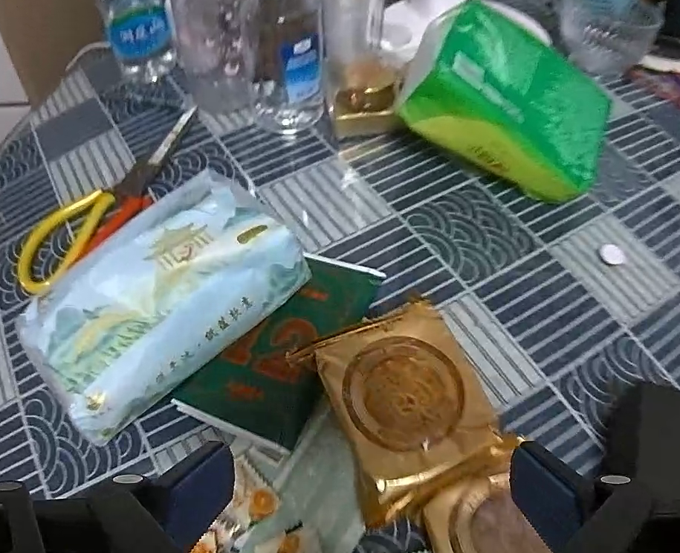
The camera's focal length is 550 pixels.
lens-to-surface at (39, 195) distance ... 41.5 centimeters
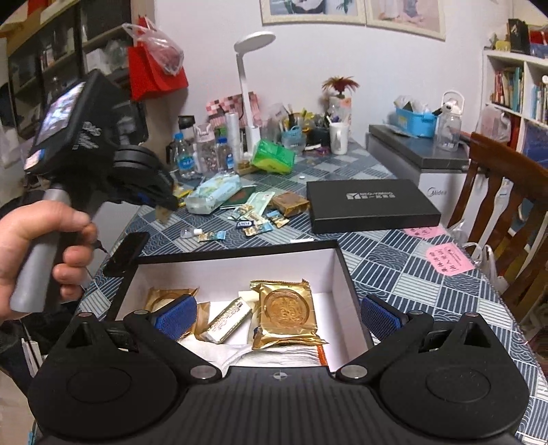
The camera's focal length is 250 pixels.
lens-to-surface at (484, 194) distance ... 87.0 centimeters
